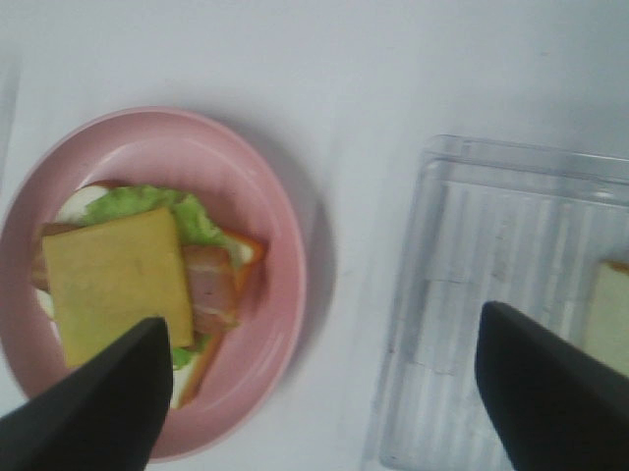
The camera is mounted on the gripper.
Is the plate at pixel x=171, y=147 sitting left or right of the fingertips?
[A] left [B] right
[A] left
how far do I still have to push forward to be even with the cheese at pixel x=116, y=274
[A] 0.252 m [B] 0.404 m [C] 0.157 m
[C] 0.157 m
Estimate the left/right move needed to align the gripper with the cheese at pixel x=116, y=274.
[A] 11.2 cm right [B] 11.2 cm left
[B] 11.2 cm left
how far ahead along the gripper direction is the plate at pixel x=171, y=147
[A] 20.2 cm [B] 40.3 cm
[A] 20.2 cm
